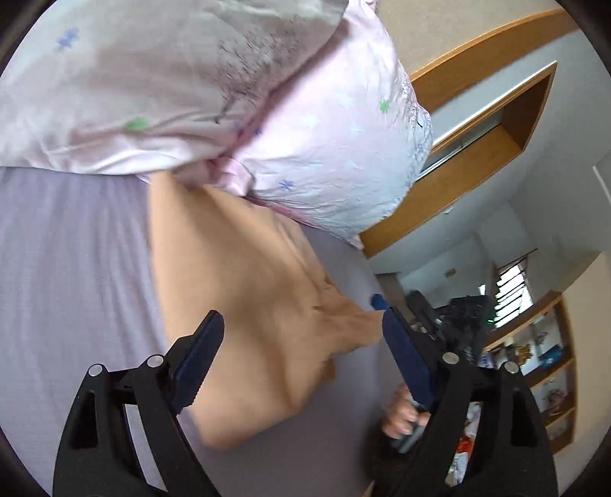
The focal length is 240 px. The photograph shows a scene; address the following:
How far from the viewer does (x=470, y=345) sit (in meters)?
0.201

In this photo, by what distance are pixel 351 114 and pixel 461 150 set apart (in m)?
1.649

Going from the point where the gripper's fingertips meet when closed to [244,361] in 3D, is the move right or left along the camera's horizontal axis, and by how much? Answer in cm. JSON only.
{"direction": "left", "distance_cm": 4.5}

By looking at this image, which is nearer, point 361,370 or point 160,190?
point 160,190

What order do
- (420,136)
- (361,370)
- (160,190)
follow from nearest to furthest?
(160,190) < (361,370) < (420,136)

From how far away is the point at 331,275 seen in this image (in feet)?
1.508

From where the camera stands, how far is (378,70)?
0.259 meters

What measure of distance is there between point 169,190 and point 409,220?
1.704 metres

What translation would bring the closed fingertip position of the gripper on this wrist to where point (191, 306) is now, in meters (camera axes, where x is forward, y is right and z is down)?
(0.028, -0.085, 0.009)

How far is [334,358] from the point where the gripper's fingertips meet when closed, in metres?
0.235

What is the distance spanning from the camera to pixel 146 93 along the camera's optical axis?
129mm

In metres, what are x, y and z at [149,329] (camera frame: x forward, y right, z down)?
(0.149, -0.123, 0.065)

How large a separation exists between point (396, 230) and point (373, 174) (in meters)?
1.413

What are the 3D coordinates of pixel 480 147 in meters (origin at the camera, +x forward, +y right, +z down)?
(1.274, 1.324, -0.753)

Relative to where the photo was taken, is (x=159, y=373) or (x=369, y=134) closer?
(x=159, y=373)

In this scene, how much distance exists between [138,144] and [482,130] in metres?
2.027

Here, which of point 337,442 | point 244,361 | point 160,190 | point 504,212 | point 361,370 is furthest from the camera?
point 504,212

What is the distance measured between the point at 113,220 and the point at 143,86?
12.4cm

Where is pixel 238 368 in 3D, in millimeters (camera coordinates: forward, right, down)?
(154, -49, 89)

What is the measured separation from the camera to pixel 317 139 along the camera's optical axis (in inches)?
11.62

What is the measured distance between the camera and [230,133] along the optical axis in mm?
250

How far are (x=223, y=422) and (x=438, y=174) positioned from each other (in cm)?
184.6

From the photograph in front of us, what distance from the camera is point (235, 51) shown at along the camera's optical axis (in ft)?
0.488

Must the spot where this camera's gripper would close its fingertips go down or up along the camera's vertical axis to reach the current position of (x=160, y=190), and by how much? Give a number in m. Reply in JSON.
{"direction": "up", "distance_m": 0.089}

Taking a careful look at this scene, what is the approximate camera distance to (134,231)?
0.182m

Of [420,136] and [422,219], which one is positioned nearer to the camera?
[420,136]

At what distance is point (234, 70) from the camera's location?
0.558ft
